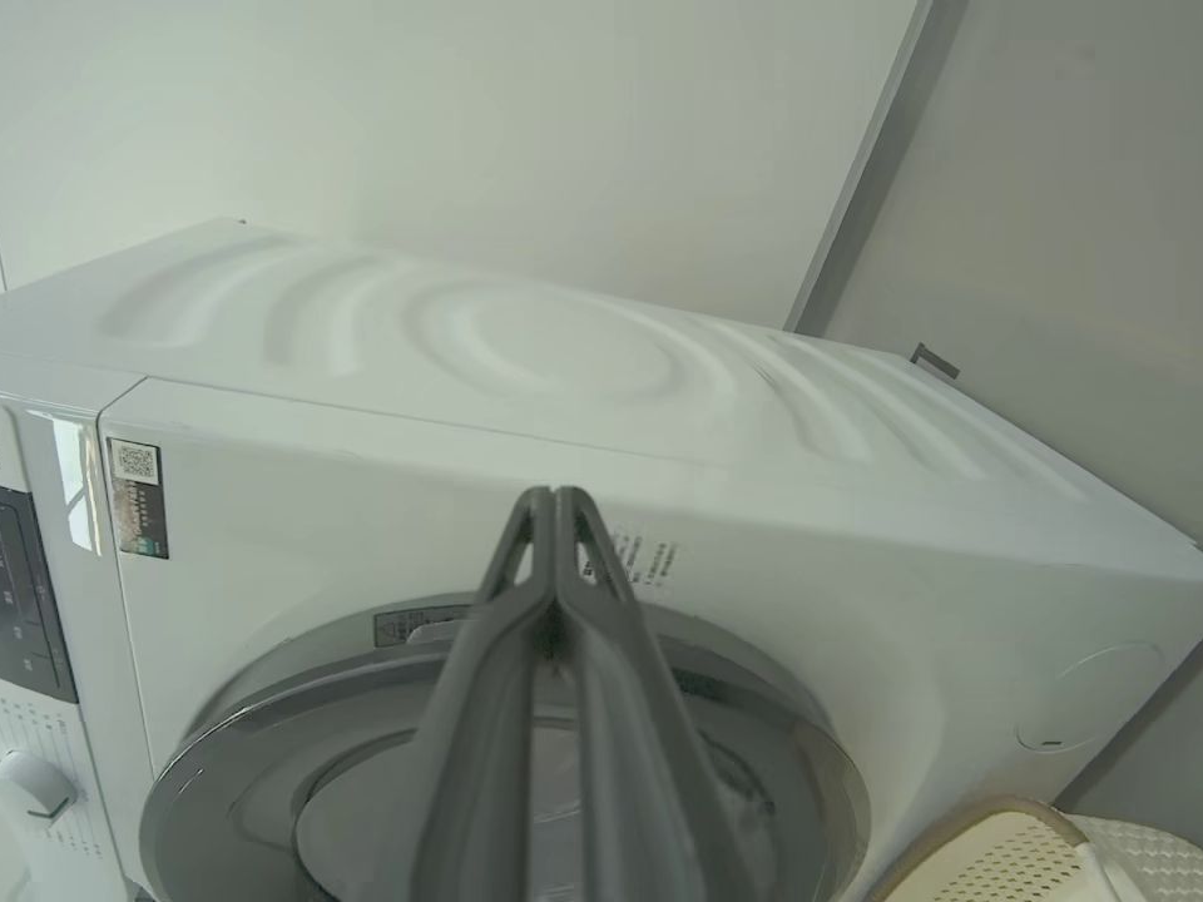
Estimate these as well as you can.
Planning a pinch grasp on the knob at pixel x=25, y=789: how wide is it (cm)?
5.2 centimetres
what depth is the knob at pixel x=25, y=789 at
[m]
0.391 metres
